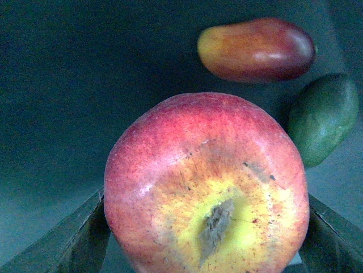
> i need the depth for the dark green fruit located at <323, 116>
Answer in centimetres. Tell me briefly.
About 21.3 cm.
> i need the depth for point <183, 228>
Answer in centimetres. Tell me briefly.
About 6.5 cm.
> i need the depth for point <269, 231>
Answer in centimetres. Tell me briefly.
About 6.7 cm.
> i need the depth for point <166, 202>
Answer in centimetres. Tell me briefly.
About 6.4 cm.
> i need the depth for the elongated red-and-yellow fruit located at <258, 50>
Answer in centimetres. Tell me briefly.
About 22.0 cm.
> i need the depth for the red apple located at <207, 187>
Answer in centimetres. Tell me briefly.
About 6.5 cm.
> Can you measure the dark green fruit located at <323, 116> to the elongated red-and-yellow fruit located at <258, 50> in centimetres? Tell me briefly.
Around 8.9 cm, point to point.
